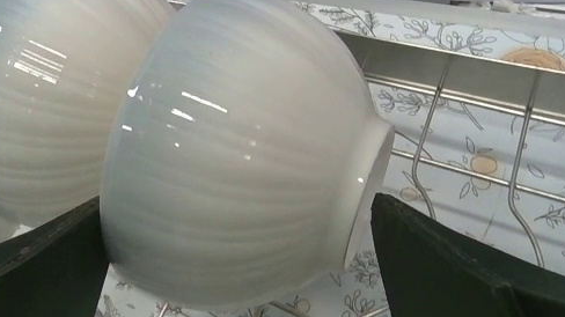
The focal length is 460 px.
### How far would my fingertips travel in a straight line to get to the white bowl at (248, 156) in meters? Just the number.
0.035

